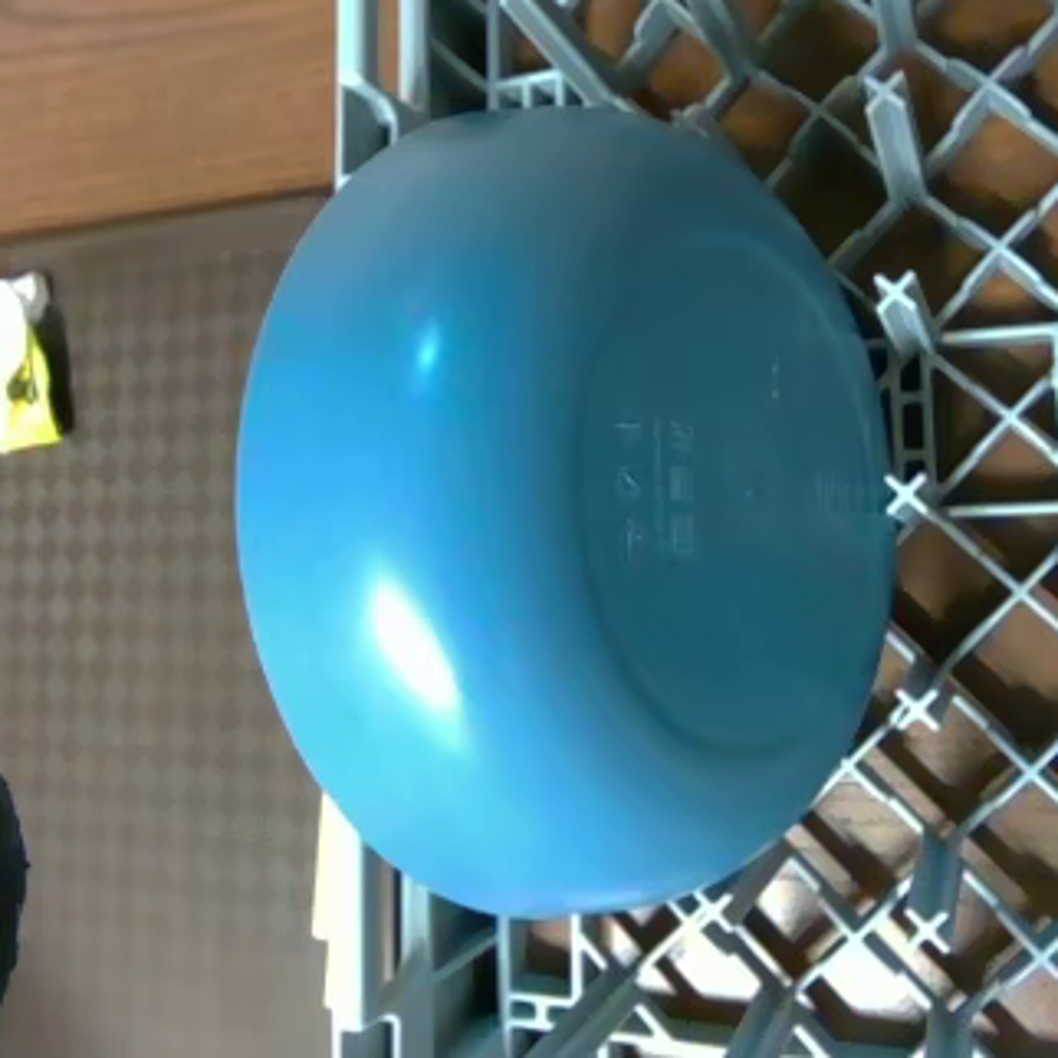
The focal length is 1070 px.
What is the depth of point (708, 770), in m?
0.222
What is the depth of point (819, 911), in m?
0.353
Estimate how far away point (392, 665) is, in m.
0.192
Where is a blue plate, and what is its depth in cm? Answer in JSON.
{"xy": [570, 533], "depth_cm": 19.7}
